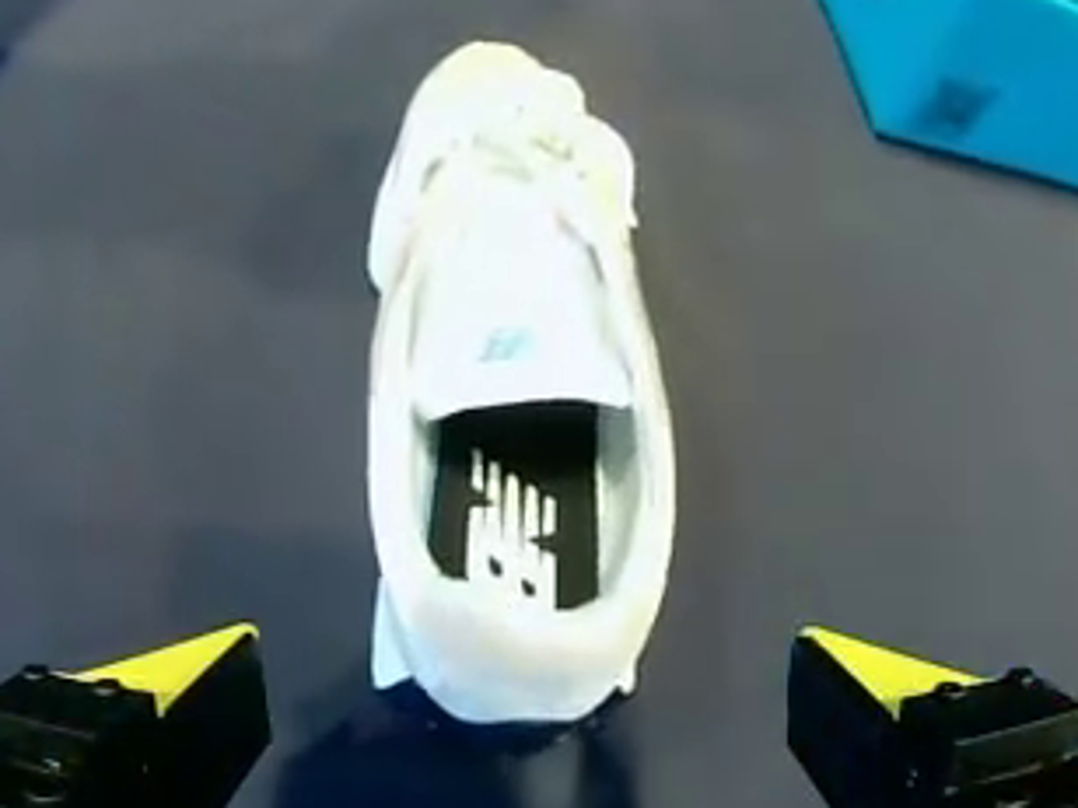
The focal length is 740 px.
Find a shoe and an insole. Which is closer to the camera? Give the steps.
Shoe: at (519, 197), depth ≈ 22.9 cm
Insole: at (519, 466), depth ≈ 25.2 cm
Compare the depths: 22.9 < 25.2
Answer: shoe
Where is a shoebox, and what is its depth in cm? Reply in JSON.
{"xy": [1048, 57], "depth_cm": 32.3}
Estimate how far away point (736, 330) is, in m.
0.331
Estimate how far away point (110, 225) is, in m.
0.318
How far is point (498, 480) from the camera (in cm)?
24.8
